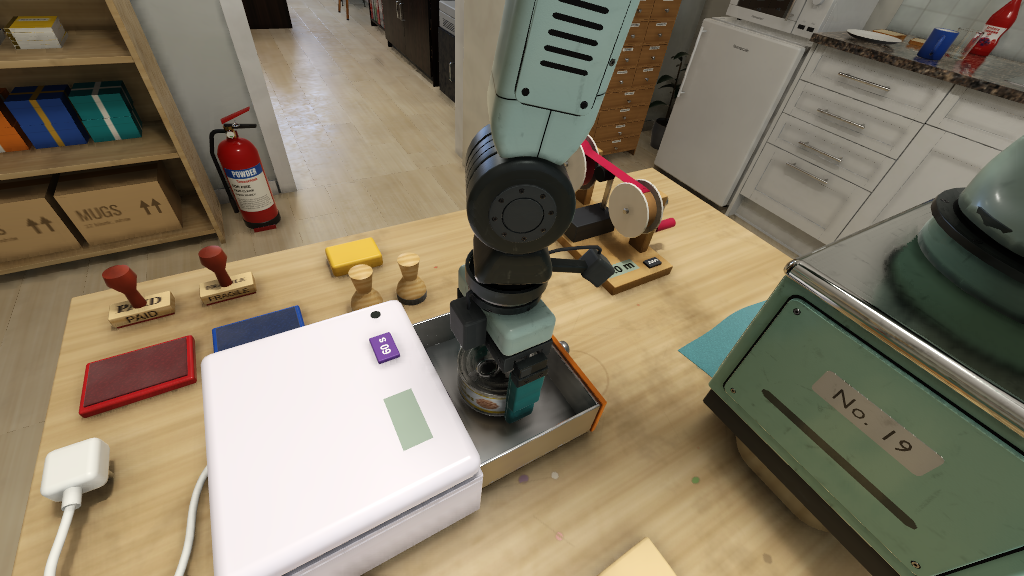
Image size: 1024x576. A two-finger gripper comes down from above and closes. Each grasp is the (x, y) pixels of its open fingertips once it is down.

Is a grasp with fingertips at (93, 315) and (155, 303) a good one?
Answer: No

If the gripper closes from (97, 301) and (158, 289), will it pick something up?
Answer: Yes

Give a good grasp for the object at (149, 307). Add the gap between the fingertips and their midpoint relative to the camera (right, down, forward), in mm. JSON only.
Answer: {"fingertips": [[100, 308], [155, 274]], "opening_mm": 64, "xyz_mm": [-440, 3, 482]}

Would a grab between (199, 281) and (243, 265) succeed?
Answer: Yes

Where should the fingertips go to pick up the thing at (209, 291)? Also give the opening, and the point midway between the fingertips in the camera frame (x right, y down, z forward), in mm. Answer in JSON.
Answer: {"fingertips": [[197, 275], [242, 267]], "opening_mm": 48, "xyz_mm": [-361, -20, 517]}

